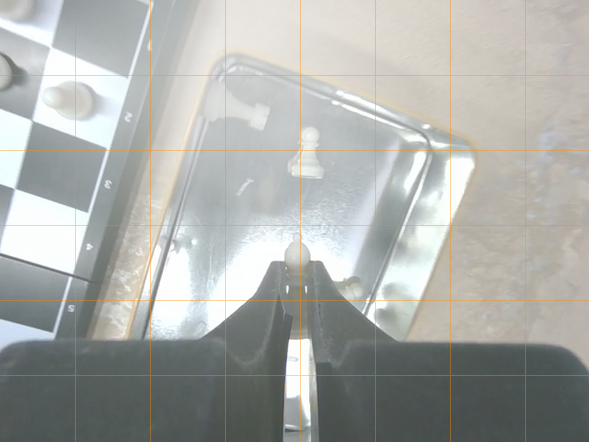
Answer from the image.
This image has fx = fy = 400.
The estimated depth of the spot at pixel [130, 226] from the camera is 203 millimetres.
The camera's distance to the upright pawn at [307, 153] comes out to 189 millimetres.
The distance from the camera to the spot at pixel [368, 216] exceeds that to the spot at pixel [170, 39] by 42 millimetres.
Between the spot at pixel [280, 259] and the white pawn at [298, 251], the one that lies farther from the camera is the spot at pixel [280, 259].
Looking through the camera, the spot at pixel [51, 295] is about 192 millimetres away.
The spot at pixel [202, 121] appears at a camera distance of 191 millimetres.
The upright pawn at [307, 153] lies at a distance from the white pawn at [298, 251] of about 65 millimetres.
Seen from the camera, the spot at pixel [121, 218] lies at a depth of 189 millimetres.
